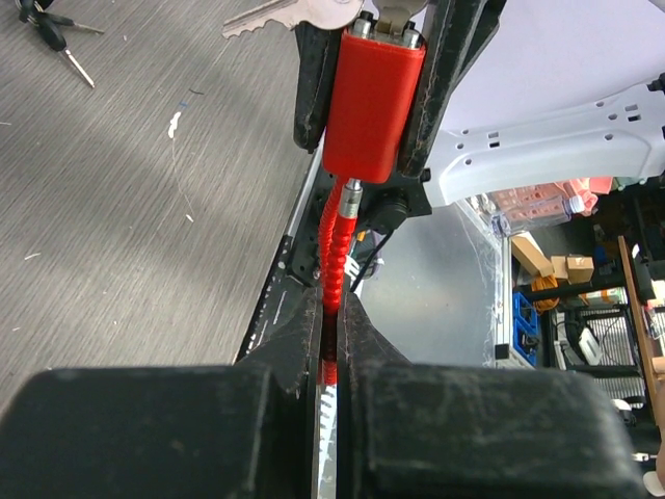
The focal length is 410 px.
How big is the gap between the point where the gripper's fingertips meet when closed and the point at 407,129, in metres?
0.075

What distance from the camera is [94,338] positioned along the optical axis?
288 mm

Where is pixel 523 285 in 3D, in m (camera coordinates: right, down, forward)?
(1.519, 0.270, 3.231)

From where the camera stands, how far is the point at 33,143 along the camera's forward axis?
289 millimetres

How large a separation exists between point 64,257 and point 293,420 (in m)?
0.301

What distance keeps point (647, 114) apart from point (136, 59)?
436 mm

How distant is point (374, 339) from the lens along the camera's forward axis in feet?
0.313

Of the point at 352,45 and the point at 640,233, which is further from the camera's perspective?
the point at 640,233

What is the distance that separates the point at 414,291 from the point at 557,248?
369.1 centimetres

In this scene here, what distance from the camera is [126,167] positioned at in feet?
1.098

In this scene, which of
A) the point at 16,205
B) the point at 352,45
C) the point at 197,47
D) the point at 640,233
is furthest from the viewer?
the point at 640,233

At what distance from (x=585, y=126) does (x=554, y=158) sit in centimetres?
3.6

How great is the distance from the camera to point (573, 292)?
3.033 m

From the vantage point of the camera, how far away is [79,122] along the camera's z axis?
31.6cm

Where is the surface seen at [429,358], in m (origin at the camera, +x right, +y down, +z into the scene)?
(0.141, 0.155, 0.591)

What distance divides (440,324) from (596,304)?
10.680 ft

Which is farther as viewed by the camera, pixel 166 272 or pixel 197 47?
pixel 197 47

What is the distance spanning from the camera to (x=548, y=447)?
31 mm

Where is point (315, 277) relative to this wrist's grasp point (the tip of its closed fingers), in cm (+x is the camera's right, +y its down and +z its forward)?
(-1.7, 1.1, 30.2)

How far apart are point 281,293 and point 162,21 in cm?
29.5

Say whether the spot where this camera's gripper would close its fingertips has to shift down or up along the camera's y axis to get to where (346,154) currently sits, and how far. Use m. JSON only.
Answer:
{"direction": "up", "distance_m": 0.039}

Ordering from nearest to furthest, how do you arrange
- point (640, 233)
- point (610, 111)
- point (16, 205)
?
point (16, 205), point (610, 111), point (640, 233)

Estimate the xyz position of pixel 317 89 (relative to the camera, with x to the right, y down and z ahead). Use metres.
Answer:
(-0.003, -0.036, 0.090)

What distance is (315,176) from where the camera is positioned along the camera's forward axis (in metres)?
0.508

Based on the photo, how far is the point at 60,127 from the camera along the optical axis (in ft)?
1.001

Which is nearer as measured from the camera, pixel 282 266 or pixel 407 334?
pixel 282 266

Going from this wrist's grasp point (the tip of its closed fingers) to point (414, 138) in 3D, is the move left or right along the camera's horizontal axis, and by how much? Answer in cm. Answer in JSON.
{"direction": "right", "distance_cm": 2.1}
